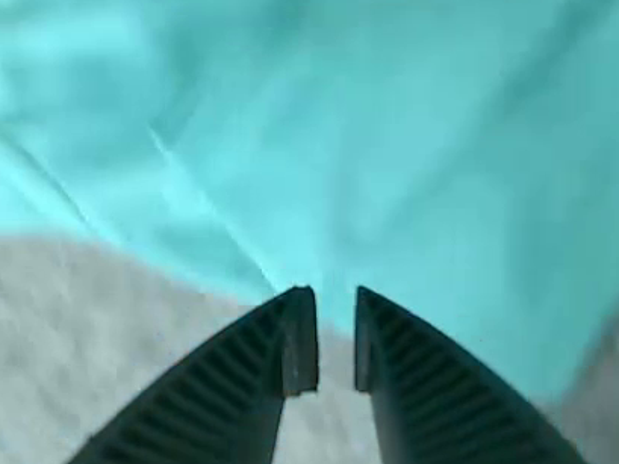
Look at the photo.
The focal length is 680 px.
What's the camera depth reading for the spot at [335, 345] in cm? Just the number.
22.2

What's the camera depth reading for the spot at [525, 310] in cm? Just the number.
21.3

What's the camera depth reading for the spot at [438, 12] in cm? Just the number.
17.3

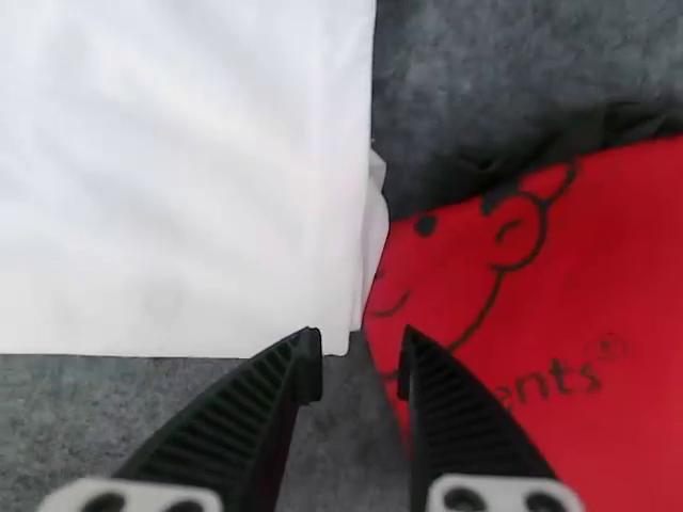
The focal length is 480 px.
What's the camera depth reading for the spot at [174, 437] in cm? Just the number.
8.7

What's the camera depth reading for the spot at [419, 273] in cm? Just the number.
16.8

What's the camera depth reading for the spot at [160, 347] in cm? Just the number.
19.1

